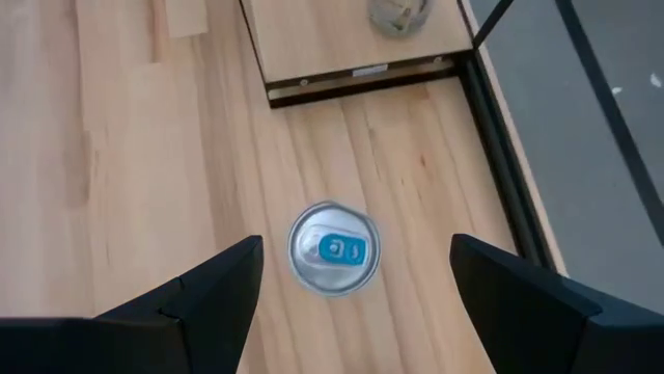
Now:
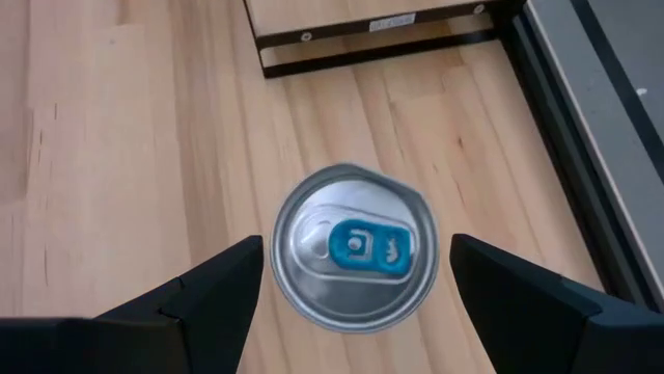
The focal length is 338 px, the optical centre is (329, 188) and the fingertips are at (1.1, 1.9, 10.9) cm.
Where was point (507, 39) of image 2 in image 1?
[464, 76]
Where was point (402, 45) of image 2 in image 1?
[380, 81]
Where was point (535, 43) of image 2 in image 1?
[483, 84]
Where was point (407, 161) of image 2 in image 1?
[381, 175]
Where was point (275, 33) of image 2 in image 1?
[280, 80]
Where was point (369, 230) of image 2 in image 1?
[342, 240]
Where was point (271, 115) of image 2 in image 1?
[275, 138]
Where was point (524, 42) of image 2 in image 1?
[474, 82]
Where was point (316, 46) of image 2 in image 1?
[312, 86]
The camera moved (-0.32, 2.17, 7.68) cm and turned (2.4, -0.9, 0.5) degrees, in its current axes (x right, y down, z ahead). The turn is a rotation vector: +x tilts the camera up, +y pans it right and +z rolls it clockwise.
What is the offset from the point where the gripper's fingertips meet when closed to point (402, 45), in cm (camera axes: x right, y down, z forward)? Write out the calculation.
In image 1: (380, 81)
Lens distortion: small
Corrected for the turn = (380, 81) rotated by (-2.4, 0.9, -0.5) degrees = (384, 96)
Shift in y = 96 - 45 = 51 px
Pixels from centre = 96 - 188 = -92 px
Depth = (focal length * move down - pixels from centre * move ahead) / shift = (338 * 2.17 - (-92) * 7.68) / 51 = (733.46 - (-706.56)) / 51 = 1440.02 / 51 = 28.2 cm
Right of the camera = (x - centre x) * depth / focal length = (402 - 329) * 28.2 / 338 = 6.1 cm
Down from the camera = (y - centre y) * depth / focal length = (45 - 188) * 28.2 / 338 = -11.9 cm
From the fingertips = (right, down, depth) - fingertips = (6.1, -11.9, 28.2) - (1.1, 1.9, 10.9) = (5.0, -13.8, 17.3) cm
Would the fingertips close on that exact spot? no
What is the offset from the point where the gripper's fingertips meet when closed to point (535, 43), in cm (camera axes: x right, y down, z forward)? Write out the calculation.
In image 1: (483, 84)
Lens distortion: small
Corrected for the turn = (483, 84) rotated by (-2.4, 0.9, -0.5) degrees = (487, 97)
Shift in y = 97 - 43 = 54 px
Pixels from centre = 97 - 188 = -91 px
Depth = (focal length * move down - pixels from centre * move ahead) / shift = (338 * 2.17 - (-91) * 7.68) / 54 = (733.46 - (-698.88)) / 54 = 1432.34 / 54 = 26.5 cm
Right of the camera ~ 16.4 cm
Down from the camera ~ -11.6 cm
From the fingertips = (right, down, depth) - fingertips = (16.4, -11.6, 26.5) - (1.1, 1.9, 10.9) = (15.3, -13.5, 15.6) cm
Would the fingertips close on that exact spot? no
